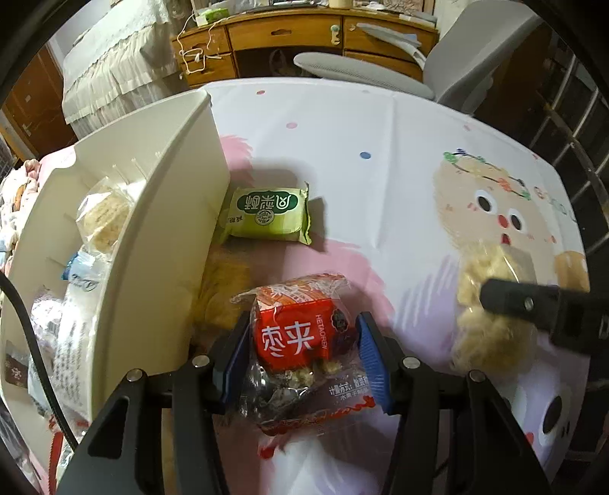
depth check: pixel <406, 154> beyond pixel <154, 194>? Answer: yep
What is the depth value of pixel <386, 214> (inches)? Answer: 6.7 in
Which is the far one, pixel <357, 95> or pixel <374, 190>? Answer: pixel <357, 95>
So how far away from us is pixel <342, 125> in this picture (inches)? Answer: 8.6 in
